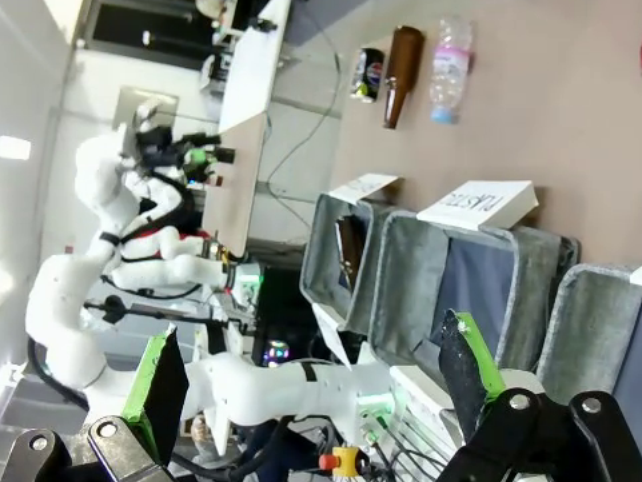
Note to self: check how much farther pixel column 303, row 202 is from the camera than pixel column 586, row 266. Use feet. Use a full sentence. With pixel column 586, row 266 set to zero depth, pixel column 303, row 202 sits at 8.3ft.
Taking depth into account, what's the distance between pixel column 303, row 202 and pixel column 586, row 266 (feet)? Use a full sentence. Pixel column 586, row 266 lies at a distance from pixel column 303, row 202 of about 8.4ft.
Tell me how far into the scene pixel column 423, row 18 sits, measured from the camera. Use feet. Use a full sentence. Relative to the camera, pixel column 423, row 18 sits at a depth of 8.1ft.
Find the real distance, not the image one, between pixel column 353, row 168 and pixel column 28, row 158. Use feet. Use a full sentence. The 3D distance between pixel column 353, row 168 and pixel column 28, row 158 comes to 13.7ft.
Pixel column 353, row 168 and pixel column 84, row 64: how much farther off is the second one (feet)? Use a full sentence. Subtracting the depth of pixel column 353, row 168 from that of pixel column 84, row 64 gives 12.3ft.
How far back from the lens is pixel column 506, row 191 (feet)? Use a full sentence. Pixel column 506, row 191 sits 1.8ft from the camera.
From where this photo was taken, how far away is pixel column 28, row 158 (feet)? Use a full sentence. Pixel column 28, row 158 sits 13.3ft from the camera.
